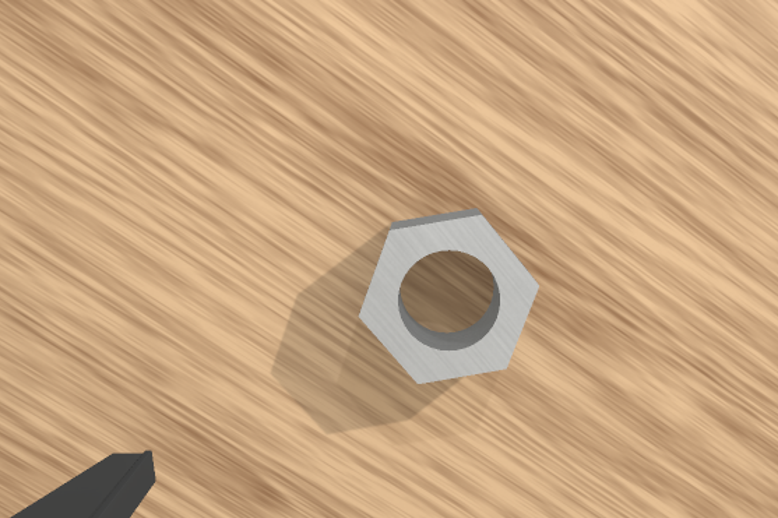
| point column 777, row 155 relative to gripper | 3.1 in to the right; 1.4 in up; 4.1 in forward |
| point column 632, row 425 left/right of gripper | right |
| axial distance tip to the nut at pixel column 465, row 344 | 3.1 in |
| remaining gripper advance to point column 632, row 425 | 3.7 in |
